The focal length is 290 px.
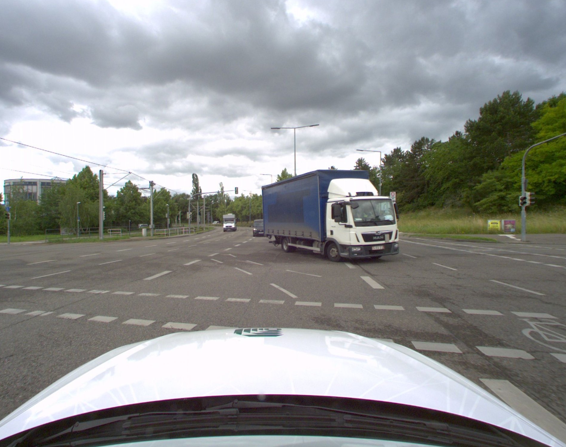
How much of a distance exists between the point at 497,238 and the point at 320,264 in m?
16.2

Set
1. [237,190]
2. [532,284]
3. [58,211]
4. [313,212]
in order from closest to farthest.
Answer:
[532,284] < [313,212] < [237,190] < [58,211]

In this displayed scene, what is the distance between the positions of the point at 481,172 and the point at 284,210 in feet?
129

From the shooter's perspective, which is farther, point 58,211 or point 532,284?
point 58,211

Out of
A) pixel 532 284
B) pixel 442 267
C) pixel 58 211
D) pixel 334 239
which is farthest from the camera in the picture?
pixel 58 211

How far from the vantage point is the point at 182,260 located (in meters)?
12.4

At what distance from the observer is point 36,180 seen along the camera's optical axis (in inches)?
2358

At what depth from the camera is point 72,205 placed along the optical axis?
39727 millimetres

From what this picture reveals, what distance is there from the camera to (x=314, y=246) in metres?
12.9

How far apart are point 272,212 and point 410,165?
164 feet

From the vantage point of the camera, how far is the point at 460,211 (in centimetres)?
4352

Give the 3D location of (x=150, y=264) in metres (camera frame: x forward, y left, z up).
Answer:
(11.00, 5.24, -1.61)

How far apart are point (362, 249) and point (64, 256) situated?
619 inches

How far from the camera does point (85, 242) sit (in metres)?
27.0

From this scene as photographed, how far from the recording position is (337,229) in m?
11.2

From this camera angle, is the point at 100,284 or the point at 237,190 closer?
the point at 100,284

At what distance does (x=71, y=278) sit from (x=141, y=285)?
2.98m

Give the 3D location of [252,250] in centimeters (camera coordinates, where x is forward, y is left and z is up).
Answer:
(1657, 186, -154)

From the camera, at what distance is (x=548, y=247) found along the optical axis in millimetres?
16390

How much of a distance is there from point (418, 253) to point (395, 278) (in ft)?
21.7

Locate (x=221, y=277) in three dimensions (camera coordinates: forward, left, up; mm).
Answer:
(8258, 1810, -1541)

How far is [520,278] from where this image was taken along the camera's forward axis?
8.11 meters

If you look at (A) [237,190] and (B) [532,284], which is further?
(A) [237,190]
